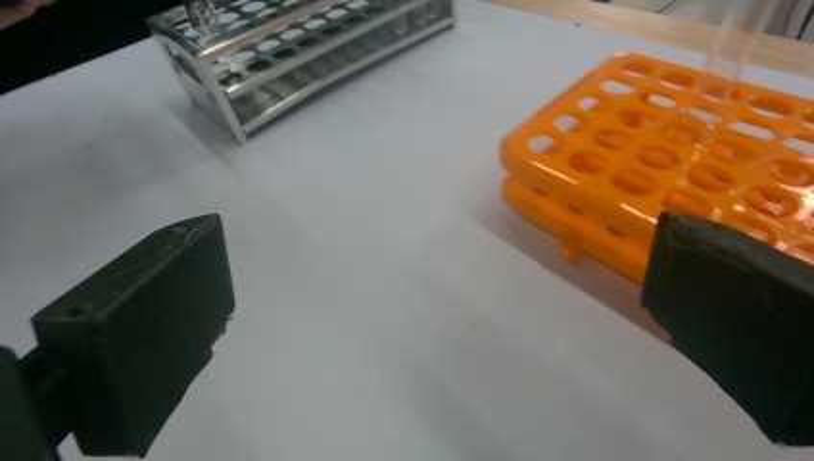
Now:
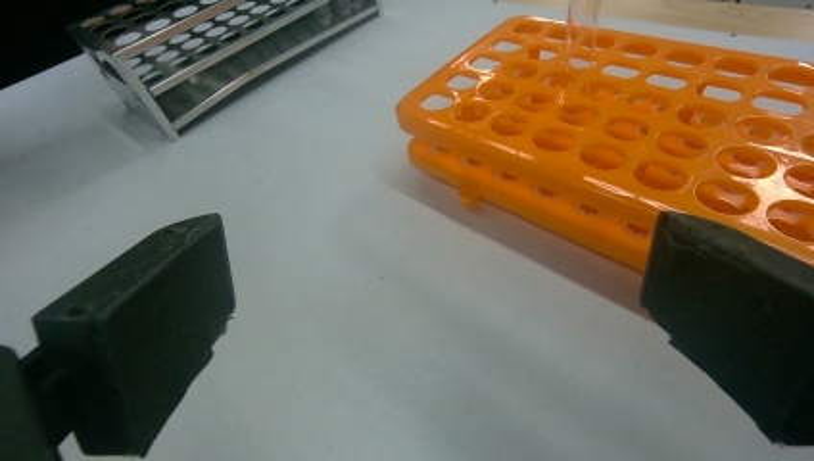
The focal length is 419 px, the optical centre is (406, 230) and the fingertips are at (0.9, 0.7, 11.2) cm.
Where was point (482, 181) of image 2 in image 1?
[587, 234]
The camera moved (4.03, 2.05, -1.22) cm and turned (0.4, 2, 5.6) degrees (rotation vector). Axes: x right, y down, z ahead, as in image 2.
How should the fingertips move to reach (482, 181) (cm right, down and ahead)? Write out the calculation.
Same point in image 1: (587, 234)
Lens distortion: small
Corrected for the turn = (587, 234) rotated by (-0.4, -2, -5.6) degrees = (570, 220)
Parallax in x = 570 - 482 = 88 px
Pixels from centre = 570 - 406 = 164 px
Depth = (focal length * move right - pixels from centre * move ahead) / parallax = (419 * 4.03 - 164 * (-1.22)) / 88 = (1688.57 - (-200.08)) / 88 = 1888.65 / 88 = 21.5 cm
Right of the camera = (x - centre x) * depth / focal length = (482 - 406) * 21.5 / 419 = 3.9 cm
Down from the camera = (y - centre y) * depth / focal length = (181 - 230) * 21.5 / 419 = -2.5 cm
From the fingertips = (right, down, depth) - fingertips = (3.9, -2.5, 21.5) - (0.9, 0.7, 11.2) = (3.0, -3.2, 10.3) cm
Between the fingers? no
